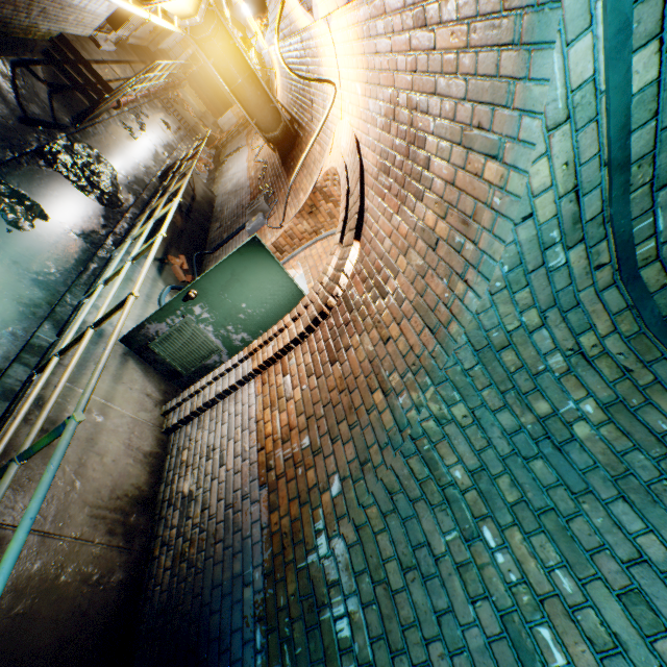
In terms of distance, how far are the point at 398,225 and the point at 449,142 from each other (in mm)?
751

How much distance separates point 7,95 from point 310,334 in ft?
24.4

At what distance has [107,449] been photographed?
10.3 ft

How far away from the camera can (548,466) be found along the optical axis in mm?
1680

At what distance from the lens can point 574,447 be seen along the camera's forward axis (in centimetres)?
166

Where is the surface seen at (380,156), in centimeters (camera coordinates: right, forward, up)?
(38, 271, 143)

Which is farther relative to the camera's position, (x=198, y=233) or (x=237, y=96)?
(x=198, y=233)

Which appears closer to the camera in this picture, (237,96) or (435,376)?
(435,376)

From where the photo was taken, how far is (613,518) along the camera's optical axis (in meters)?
1.47

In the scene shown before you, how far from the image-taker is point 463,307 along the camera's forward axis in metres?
1.72

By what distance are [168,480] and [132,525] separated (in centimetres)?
47

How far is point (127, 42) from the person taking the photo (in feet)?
37.7

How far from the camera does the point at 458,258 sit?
5.79 ft

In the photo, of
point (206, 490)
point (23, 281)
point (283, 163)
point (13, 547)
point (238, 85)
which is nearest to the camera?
point (13, 547)

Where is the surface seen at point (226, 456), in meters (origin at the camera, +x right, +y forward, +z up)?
(-0.98, 3.07, -1.14)

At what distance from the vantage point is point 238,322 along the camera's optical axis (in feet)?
13.1

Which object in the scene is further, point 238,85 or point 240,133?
point 240,133

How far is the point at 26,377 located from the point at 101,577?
95.8 inches

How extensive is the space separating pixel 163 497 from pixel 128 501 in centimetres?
30

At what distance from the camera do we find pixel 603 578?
1.38 m

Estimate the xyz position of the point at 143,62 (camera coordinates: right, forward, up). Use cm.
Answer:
(-695, 1219, 992)

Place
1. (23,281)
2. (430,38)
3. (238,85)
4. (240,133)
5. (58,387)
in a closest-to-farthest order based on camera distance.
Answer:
(430,38) → (58,387) → (23,281) → (238,85) → (240,133)

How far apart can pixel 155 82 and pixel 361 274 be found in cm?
1270
